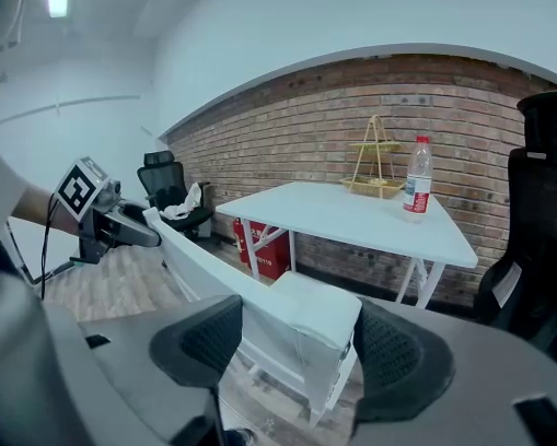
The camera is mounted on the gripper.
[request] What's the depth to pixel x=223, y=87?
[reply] I'd say 39.1in.
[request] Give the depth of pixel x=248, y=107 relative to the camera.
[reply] 42.6in, roughly.
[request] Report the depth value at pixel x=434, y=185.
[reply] That's 22.8in.
